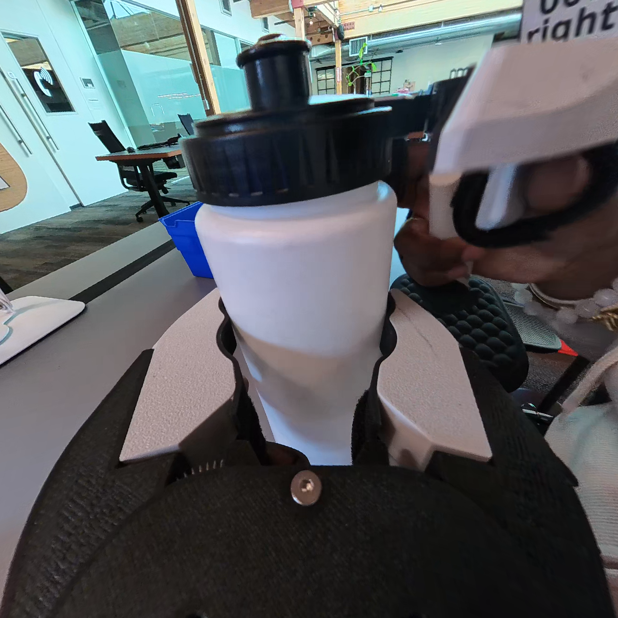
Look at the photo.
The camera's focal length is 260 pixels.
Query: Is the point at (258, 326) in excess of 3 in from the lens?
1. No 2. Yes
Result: 2
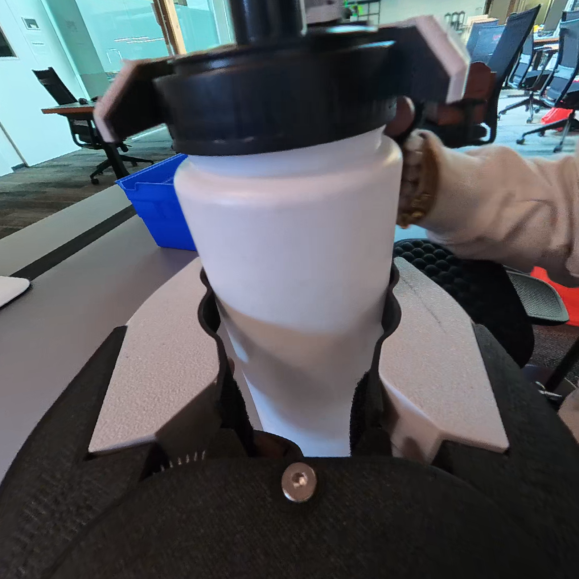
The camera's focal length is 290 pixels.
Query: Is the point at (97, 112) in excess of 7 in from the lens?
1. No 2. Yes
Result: 1
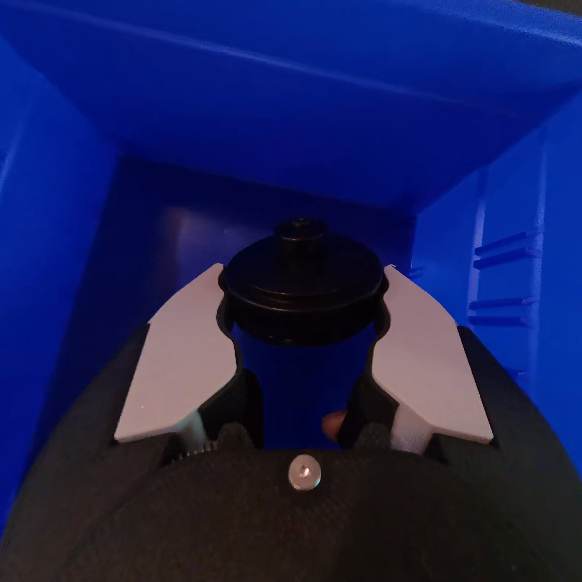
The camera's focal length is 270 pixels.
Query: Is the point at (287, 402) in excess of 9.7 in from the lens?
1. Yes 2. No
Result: 2
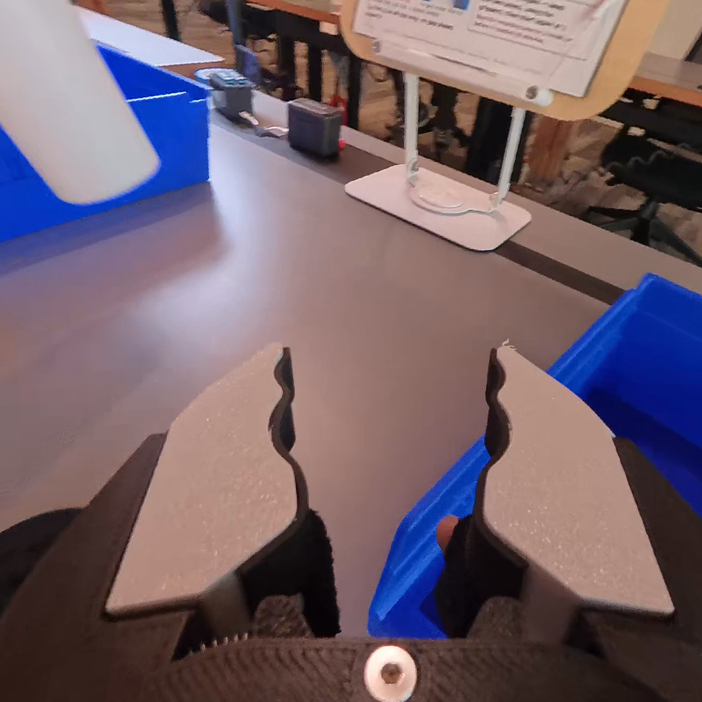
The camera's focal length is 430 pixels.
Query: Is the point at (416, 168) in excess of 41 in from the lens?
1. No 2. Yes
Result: 1
